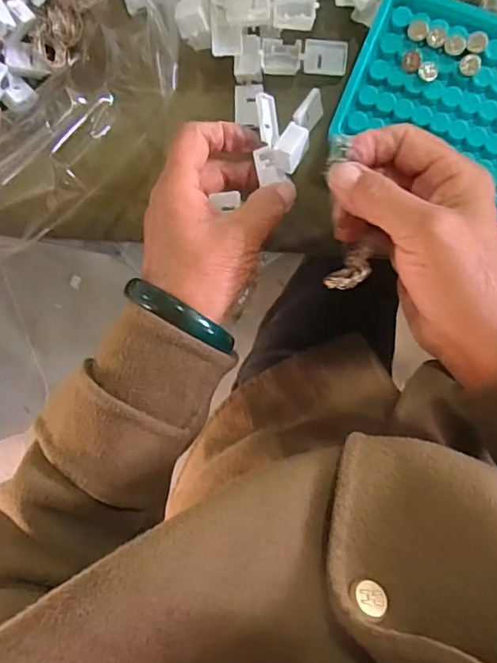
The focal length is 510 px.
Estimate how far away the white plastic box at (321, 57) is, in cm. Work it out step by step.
Edge pixels: (300, 56), (348, 56)
Real size ≈ 3.0 cm
Size in the image = 348 − 300 = 48 px
Distance from the camera = focal length × real size / size in the image = 510 × 3.0 / 48 = 31.9 cm
